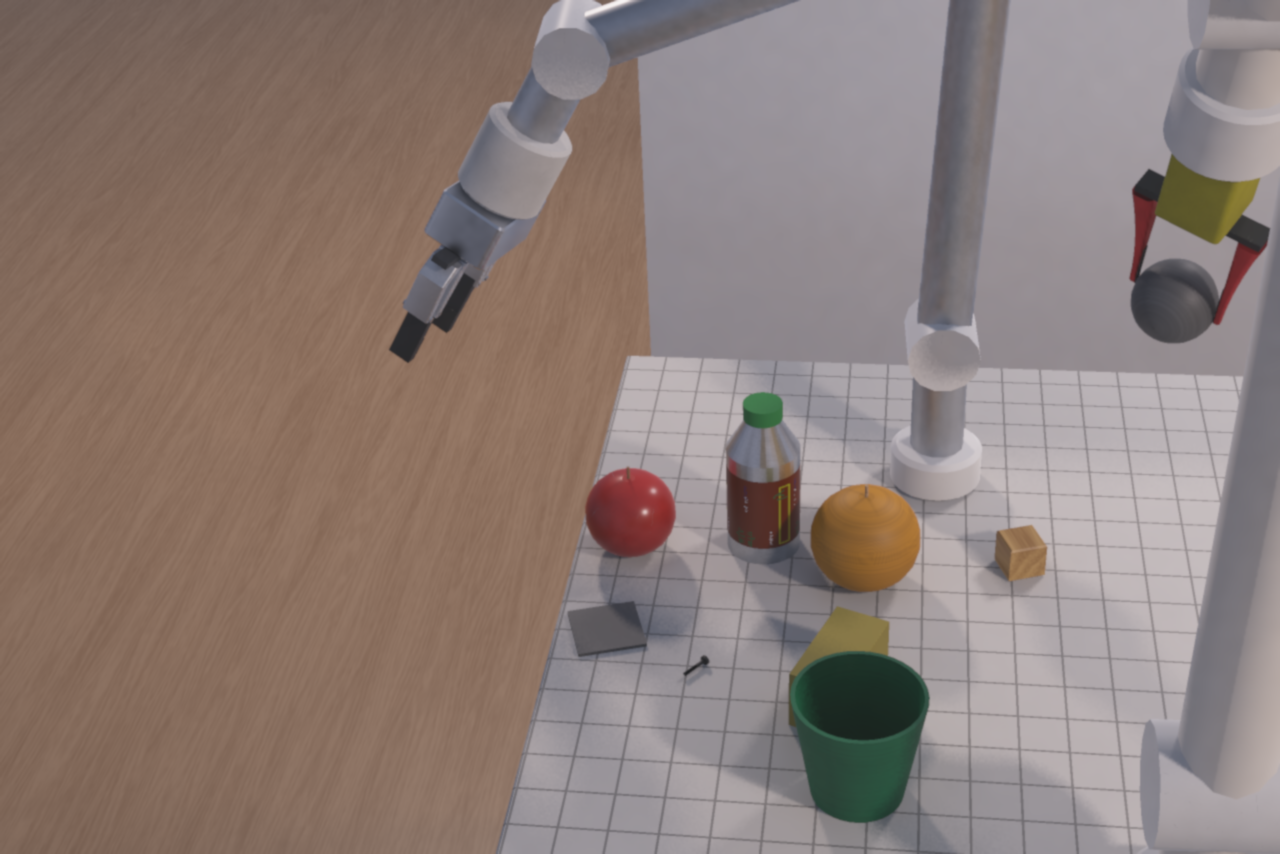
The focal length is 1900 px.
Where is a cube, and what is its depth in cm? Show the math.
Position in the image: (1020, 552)
Endpoints: (994, 557), (1046, 548)
Size in pixels = √((1046 − 994)² + (557 − 548)²) = 53 px
Real size ≈ 4.0 cm
Depth = focal length × real size / size in pixels = 1900 × 4.0 / 53 = 143.4 cm
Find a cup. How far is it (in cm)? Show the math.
Position in the image: (858, 712)
Endpoints: (849, 651), (885, 816)
Size in pixels = √((885 − 849)² + (816 − 651)²) = 169 px
Real size ≈ 10.9 cm
Depth = focal length × real size / size in pixels = 1900 × 10.9 / 169 = 122.5 cm
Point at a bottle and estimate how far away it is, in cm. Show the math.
Position in the image: (763, 484)
Endpoints: (763, 392), (763, 563)
Size in pixels = 563 − 392 = 171 px
Real size ≈ 13.7 cm
Depth = focal length × real size / size in pixels = 1900 × 13.7 / 171 = 152.2 cm
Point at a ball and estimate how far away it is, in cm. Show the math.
Position in the image: (1174, 300)
Endpoints: (1160, 341), (1186, 260)
Size in pixels = √((1186 − 1160)² + (341 − 260)²) = 85 px
Real size ≈ 5.5 cm
Depth = focal length × real size / size in pixels = 1900 × 5.5 / 85 = 122.9 cm
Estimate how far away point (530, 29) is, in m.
4.635
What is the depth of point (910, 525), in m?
1.401
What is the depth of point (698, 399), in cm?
166.6
